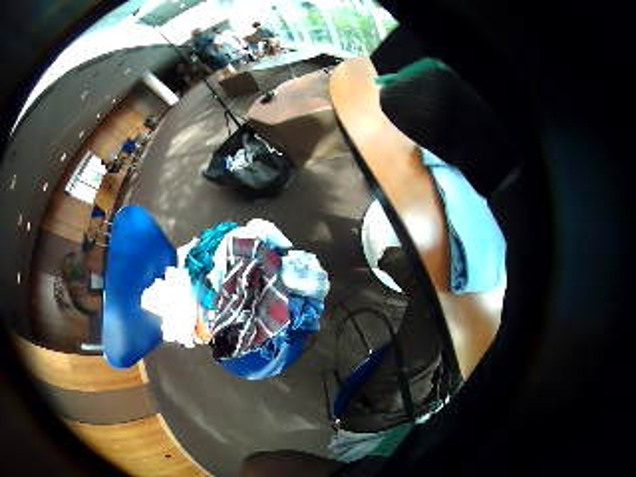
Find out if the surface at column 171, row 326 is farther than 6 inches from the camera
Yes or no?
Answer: Yes.
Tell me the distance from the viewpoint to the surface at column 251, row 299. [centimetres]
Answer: Approx. 34.1 centimetres.
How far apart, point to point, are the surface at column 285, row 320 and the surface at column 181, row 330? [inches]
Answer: Approx. 11.6 inches.
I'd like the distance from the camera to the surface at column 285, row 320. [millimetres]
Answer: Approx. 320 millimetres.
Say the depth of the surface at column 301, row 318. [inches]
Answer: Approx. 13.3 inches.
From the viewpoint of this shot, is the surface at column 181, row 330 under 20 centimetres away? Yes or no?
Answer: No.
